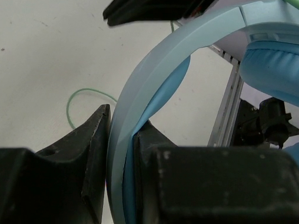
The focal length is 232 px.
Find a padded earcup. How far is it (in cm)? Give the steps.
Location: (281, 72)
Edges: (279, 98), (290, 43)
Size in the image = √((290 − 279)² + (98 − 43)²) = 56 px
True size ≈ 3.1 cm
Depth = focal length × true size ÷ size in the image = 232 × 3.1 ÷ 56 = 12.8 cm
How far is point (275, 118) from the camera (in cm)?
45.9
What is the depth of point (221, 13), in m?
0.099
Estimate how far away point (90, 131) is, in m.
0.098
